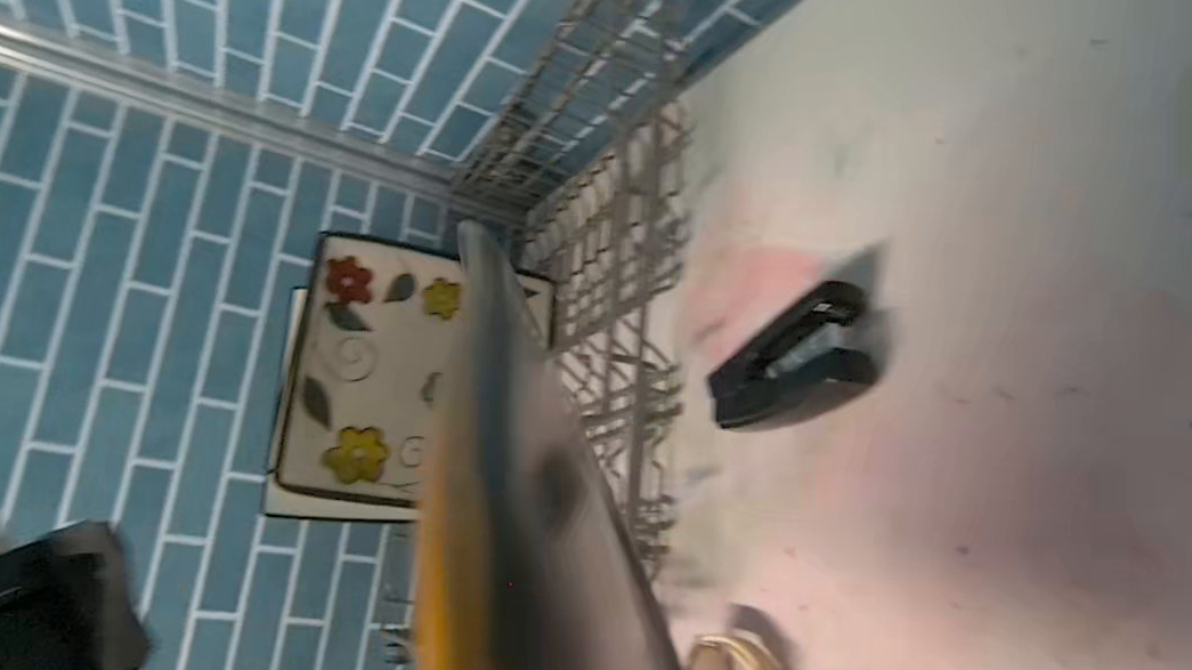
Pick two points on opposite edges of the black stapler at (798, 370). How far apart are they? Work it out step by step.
Actual span ≈ 5.1 cm
Edge pixels: (769, 323), (823, 411)
Span in pixels = √((823 − 769)² + (411 − 323)²) = 103 px
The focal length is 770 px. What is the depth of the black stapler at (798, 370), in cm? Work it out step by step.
Distance = focal length × actual span ÷ span in pixels = 770 × 5.1 ÷ 103 = 38.1 cm
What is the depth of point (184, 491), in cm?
73.4
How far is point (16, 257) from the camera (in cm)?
69.3
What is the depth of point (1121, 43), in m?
0.30
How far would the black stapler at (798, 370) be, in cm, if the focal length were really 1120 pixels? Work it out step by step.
Distance = focal length × actual span ÷ span in pixels = 1120 × 5.1 ÷ 103 = 55.5 cm
